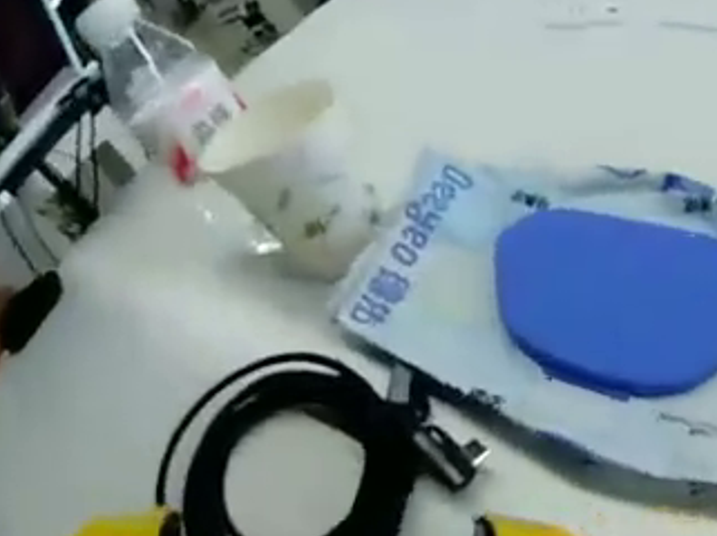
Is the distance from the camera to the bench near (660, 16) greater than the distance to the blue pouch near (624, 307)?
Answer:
Yes.
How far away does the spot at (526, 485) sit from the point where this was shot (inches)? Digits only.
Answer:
5.1
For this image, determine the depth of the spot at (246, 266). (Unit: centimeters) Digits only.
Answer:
28.3
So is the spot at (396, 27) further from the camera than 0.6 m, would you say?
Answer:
No.
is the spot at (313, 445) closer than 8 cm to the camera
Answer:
No.
